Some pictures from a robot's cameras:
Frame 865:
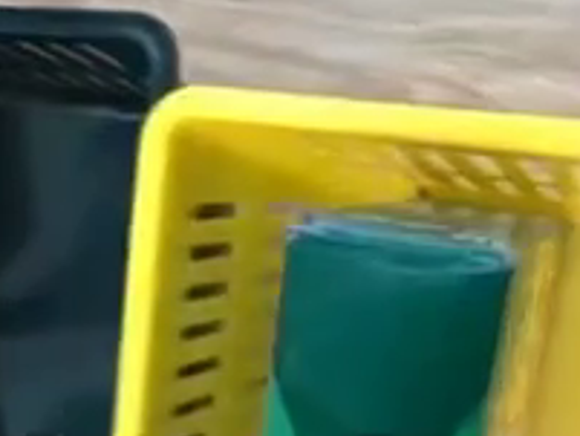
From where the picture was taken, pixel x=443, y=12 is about 19.1 centimetres away.
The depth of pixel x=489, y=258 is 11.7 centimetres.
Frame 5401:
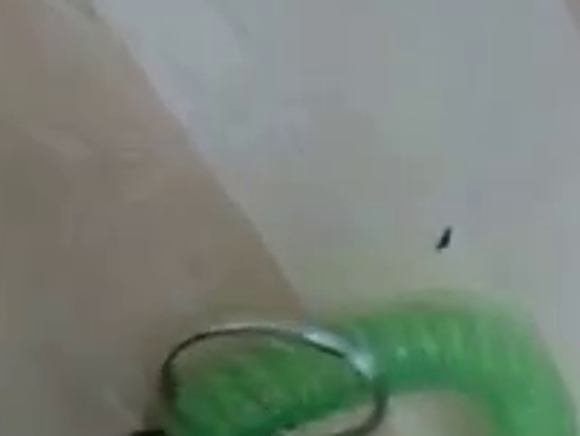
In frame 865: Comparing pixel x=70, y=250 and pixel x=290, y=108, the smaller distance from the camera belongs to pixel x=290, y=108.
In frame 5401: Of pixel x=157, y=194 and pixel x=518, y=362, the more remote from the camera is pixel x=518, y=362.
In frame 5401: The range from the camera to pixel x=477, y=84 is 10.4 centimetres.
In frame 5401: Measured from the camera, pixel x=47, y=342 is 9.0 centimetres away.
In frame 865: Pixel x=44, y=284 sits 22.3 centimetres from the camera.
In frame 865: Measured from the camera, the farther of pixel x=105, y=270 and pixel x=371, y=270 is pixel x=105, y=270.
